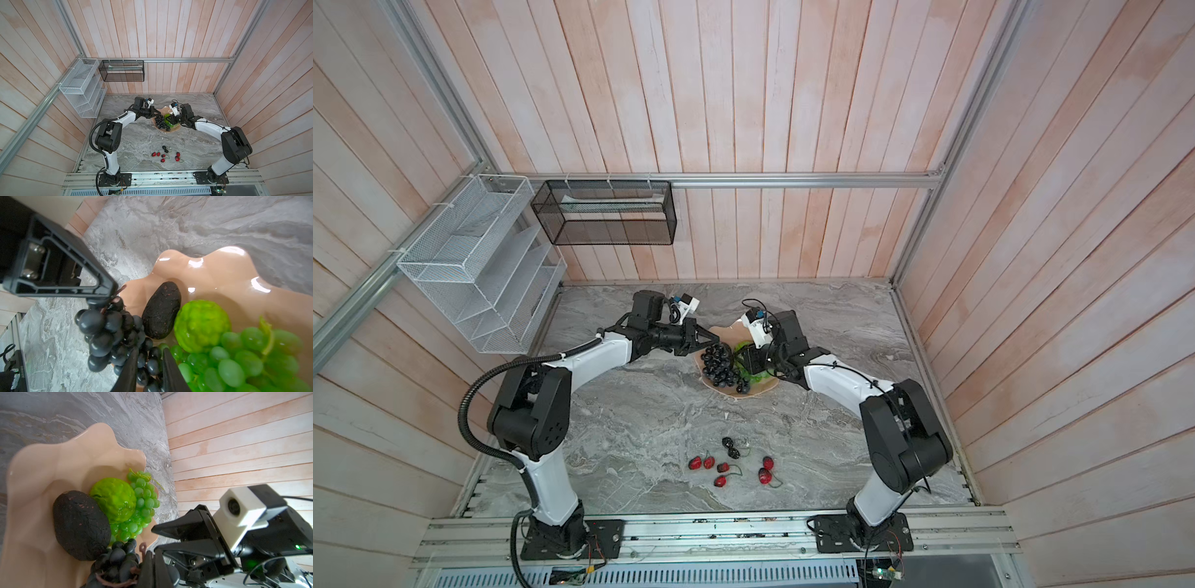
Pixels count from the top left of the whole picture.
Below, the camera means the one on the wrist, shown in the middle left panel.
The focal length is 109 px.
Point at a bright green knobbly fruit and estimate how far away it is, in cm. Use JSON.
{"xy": [201, 327], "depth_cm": 12.2}
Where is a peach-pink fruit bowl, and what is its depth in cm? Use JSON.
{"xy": [220, 270], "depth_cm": 16.0}
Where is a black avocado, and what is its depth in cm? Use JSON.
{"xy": [162, 309], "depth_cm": 16.1}
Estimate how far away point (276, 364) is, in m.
0.094
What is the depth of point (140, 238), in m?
0.336
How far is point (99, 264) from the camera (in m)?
0.102
